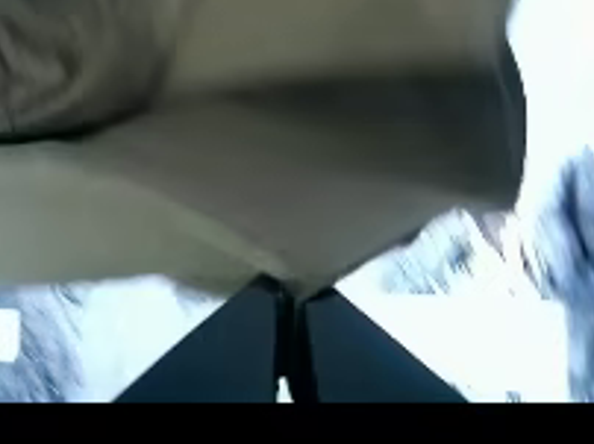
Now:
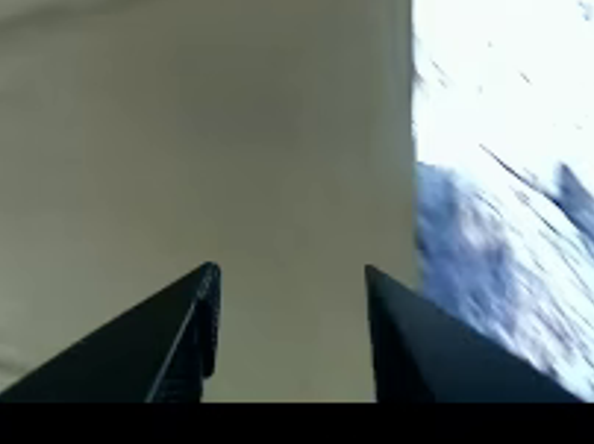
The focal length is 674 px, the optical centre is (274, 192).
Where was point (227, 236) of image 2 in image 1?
[372, 220]
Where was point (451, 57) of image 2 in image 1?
out of view
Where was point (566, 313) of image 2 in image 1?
out of view
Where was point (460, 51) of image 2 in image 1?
out of view
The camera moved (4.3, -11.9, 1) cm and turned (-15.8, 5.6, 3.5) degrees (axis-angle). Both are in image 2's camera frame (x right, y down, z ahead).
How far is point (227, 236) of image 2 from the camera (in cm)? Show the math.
In image 1: (372, 220)
Lens distortion: small
Without the rotation = (372, 220) rotated by (15.8, -5.6, -3.5) degrees = (303, 28)
Disparity in y = 28 - 236 = -208 px
Pixels from centre = 28 - 192 = -164 px
Depth = (focal length * move down - pixels from centre * move ahead) / disparity = (674 * (-11.9) - (-164) * 1) / (-208) = (-8020.6 - (-164)) / (-208) = -7856.6 / (-208) = 37.8 cm
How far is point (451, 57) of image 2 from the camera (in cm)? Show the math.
In image 1: out of view, so can't triangulate
Estimated depth ≈ 29.9 cm
